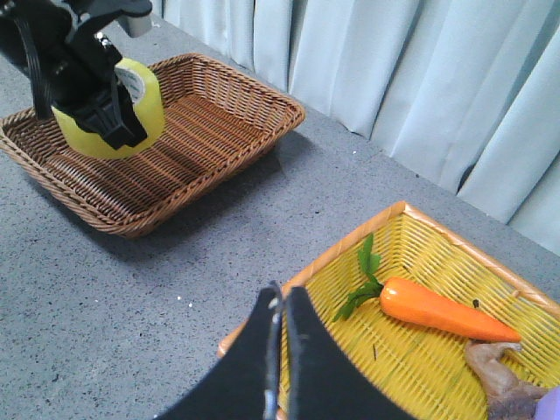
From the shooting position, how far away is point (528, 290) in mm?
428

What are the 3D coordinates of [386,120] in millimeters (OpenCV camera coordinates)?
(161, -126, 671)

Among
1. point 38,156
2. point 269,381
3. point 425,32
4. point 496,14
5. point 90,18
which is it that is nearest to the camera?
point 269,381

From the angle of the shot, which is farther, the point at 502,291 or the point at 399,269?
the point at 399,269

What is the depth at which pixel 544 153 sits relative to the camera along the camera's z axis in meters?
0.521

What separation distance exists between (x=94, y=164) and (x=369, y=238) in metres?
0.353

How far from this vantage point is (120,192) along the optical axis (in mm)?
516

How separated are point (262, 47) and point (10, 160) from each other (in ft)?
1.403

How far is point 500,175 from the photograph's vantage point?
565mm

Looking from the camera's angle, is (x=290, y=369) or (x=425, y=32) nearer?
(x=290, y=369)

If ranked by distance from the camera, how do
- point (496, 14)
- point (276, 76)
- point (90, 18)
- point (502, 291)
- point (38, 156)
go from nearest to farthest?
point (90, 18) < point (502, 291) < point (496, 14) < point (38, 156) < point (276, 76)

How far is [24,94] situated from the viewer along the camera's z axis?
652mm

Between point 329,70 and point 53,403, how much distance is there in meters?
0.558

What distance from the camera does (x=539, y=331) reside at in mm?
420

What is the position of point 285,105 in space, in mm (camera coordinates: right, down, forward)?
(4, -138, 620)

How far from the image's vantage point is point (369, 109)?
667 millimetres

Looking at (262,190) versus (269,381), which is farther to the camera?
(262,190)

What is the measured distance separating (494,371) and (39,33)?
46.5 centimetres

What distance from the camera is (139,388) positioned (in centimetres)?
37.5

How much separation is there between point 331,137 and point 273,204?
0.190 m

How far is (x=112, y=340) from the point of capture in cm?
40.1

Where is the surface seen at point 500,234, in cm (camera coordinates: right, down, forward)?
(29.4, 4.6, 58.3)

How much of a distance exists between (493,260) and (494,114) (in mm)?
192
